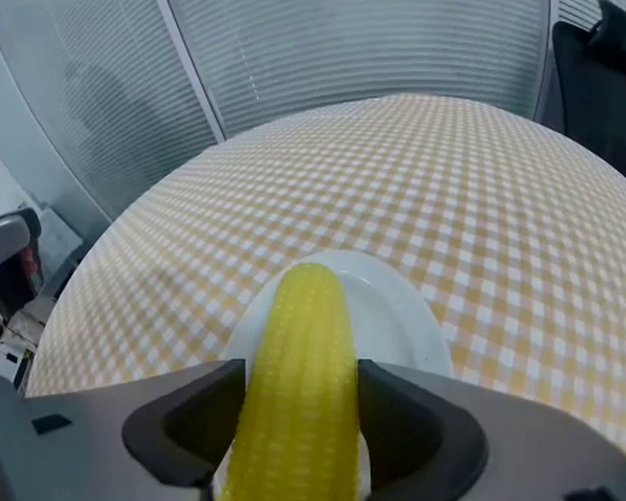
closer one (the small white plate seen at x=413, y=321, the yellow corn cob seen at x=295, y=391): The yellow corn cob
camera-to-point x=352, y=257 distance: 14.9 centimetres
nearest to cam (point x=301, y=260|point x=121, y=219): Point x=301, y=260
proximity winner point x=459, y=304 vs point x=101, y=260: Point x=459, y=304
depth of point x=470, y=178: 20.1 centimetres
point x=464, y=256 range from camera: 14.3 centimetres
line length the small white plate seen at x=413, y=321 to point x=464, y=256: 7.3 centimetres
